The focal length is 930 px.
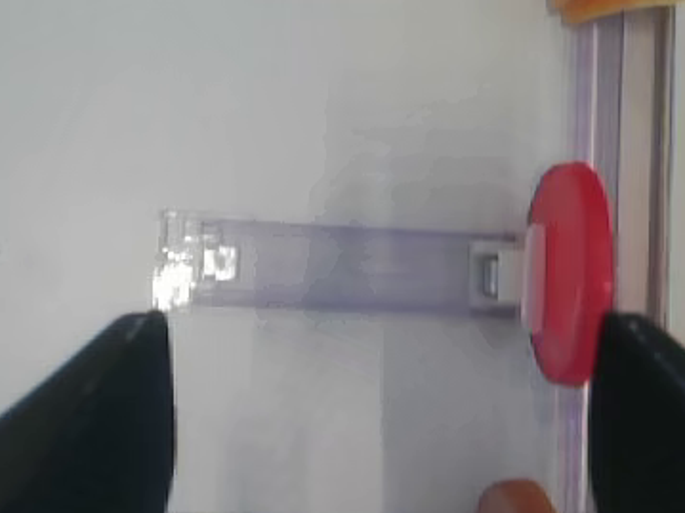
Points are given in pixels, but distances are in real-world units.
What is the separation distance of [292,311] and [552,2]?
0.548ft

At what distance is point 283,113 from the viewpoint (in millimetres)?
376

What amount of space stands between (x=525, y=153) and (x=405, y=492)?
0.145m

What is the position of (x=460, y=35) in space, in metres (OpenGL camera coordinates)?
(0.049, 0.092, -0.381)

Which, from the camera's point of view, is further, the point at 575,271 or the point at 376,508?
the point at 376,508

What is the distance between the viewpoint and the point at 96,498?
0.096 m

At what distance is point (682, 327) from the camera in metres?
0.396

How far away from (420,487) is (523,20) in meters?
0.195

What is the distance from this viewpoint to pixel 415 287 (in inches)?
15.09

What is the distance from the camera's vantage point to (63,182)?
1.211 feet

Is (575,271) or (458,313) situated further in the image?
(458,313)

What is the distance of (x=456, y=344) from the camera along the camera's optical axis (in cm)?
38.6

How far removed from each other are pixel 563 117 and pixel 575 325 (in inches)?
4.18

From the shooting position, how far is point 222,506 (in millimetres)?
379

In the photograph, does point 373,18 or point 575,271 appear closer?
point 575,271

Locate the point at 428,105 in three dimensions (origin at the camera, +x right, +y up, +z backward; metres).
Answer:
(0.035, 0.062, -0.381)

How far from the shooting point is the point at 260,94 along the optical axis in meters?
0.375

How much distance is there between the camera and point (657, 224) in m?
0.390

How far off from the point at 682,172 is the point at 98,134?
242 millimetres

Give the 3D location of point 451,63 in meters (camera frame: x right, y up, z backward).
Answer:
(0.045, 0.080, -0.381)

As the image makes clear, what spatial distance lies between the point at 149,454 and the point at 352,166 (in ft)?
0.898
